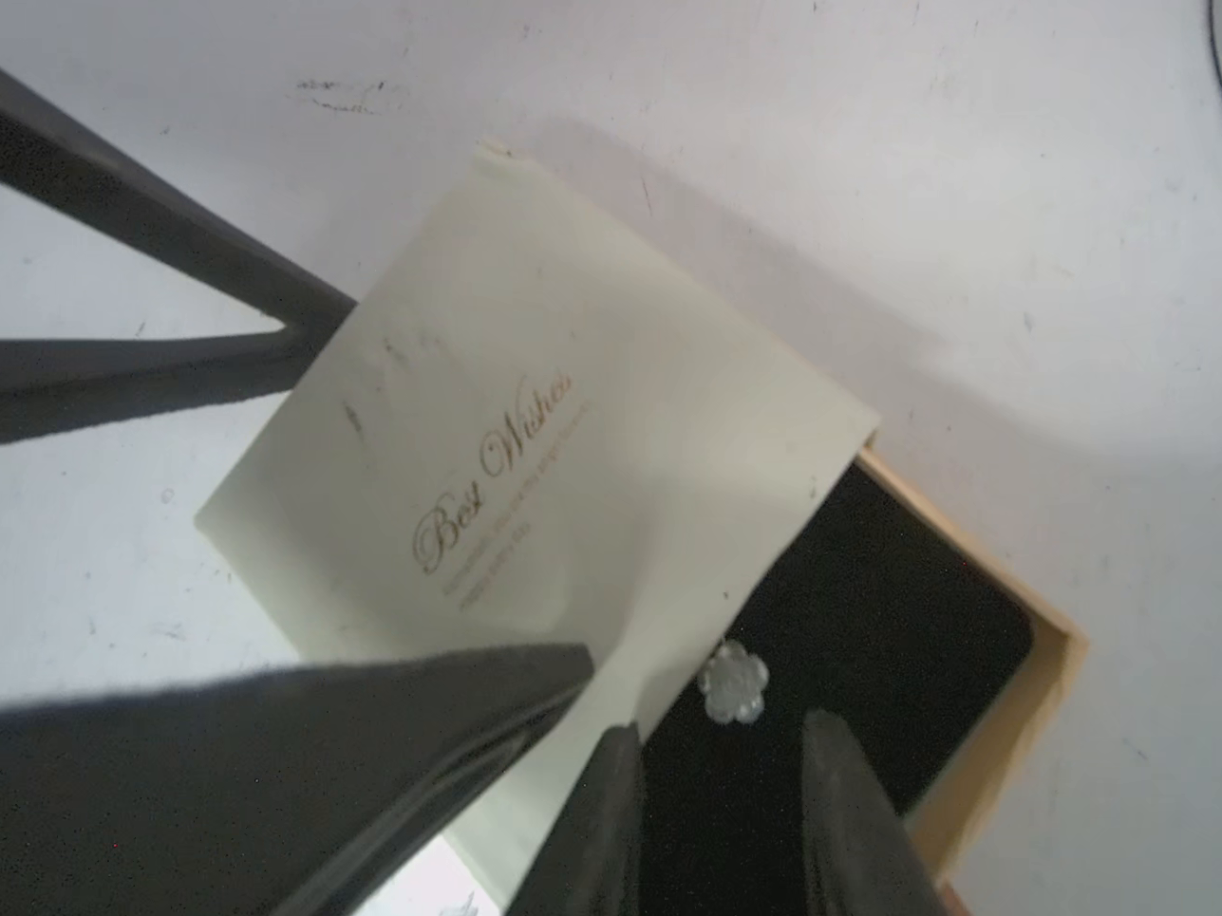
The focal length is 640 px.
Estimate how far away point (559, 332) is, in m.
0.110
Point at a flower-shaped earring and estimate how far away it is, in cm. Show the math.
Position in the image: (735, 683)
Endpoints: (711, 718), (757, 655)
Size in the image = sqrt((757 - 711)^2 + (718 - 655)^2) = 78 px
True size: about 1.4 cm
Distance = focal length * true size / size in the image = 640 * 1.4 / 78 = 11.5 cm
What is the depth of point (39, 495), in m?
0.166
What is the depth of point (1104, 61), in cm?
14.6
